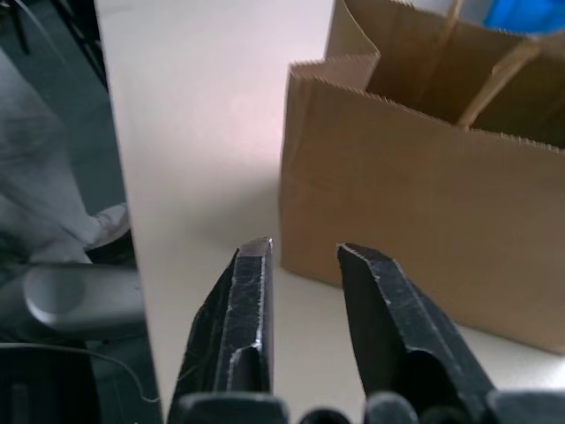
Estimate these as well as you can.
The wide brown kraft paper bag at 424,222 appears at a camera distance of 16.0 centimetres.
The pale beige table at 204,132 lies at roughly 33.0 centimetres from the camera.
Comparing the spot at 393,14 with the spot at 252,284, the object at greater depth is the spot at 393,14.
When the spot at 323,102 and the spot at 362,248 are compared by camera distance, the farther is the spot at 323,102.
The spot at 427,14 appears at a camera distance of 17.8 centimetres.
